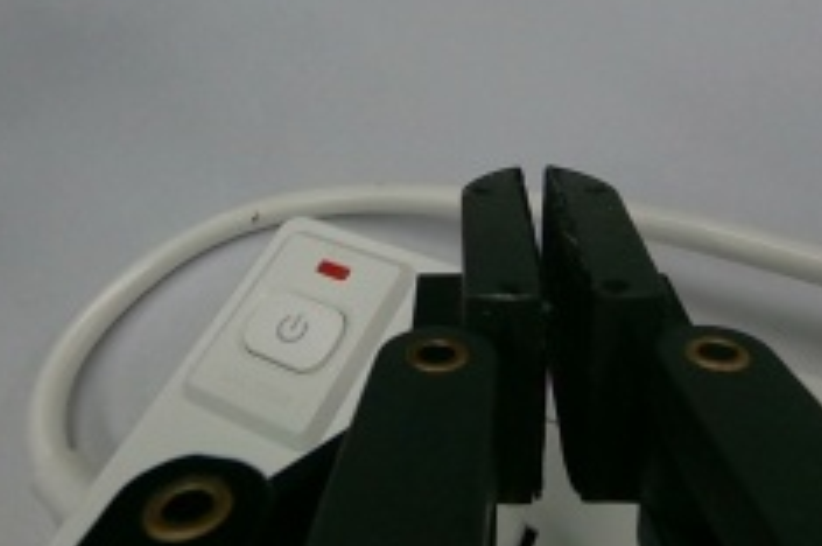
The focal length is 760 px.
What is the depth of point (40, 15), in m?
0.268
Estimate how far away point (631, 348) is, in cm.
7.4
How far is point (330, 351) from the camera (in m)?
0.131
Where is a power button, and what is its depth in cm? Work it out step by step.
Position in the image: (295, 330)
Opposite edges: (280, 365), (307, 297)
Apparent span = √((307 − 280)² + (365 − 297)²) = 73 px
Actual span ≈ 1.3 cm
Distance from the camera = focal length × actual span / apparent span = 760 × 1.3 / 73 = 13.5 cm
